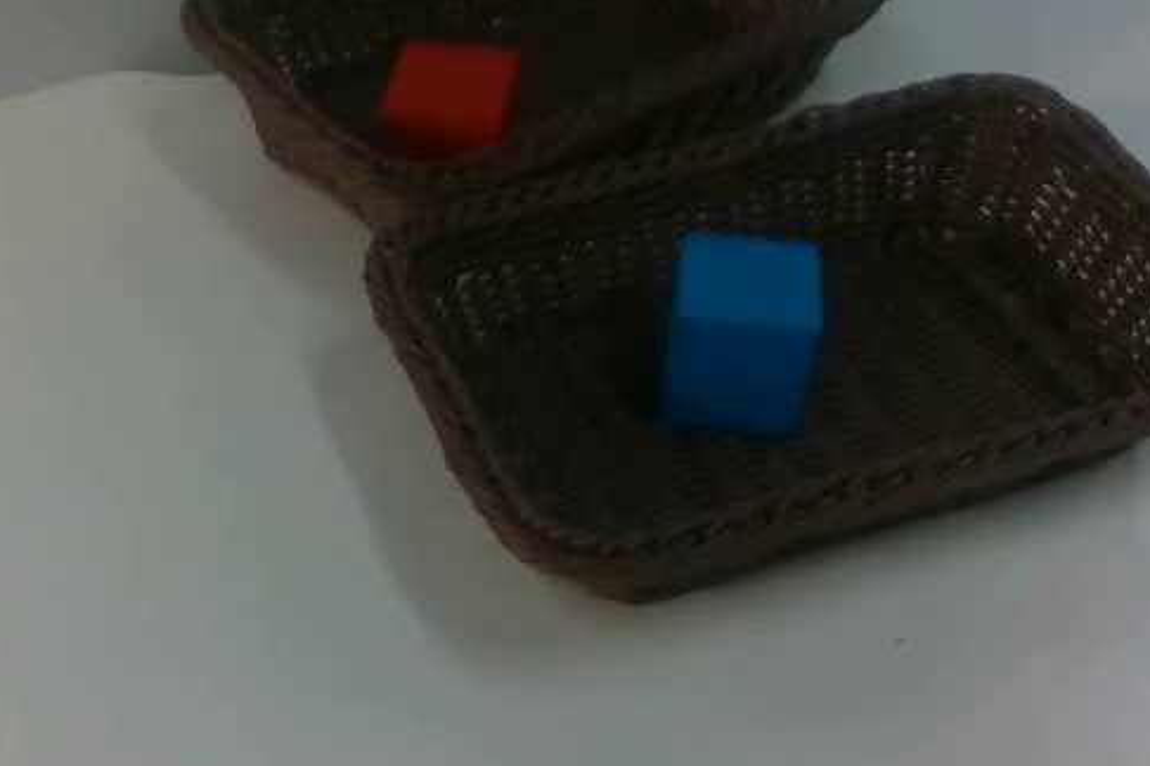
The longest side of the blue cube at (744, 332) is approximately 71 millimetres.
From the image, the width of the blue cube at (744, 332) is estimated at 51 millimetres.
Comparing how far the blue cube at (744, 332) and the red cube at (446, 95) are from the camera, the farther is the red cube.
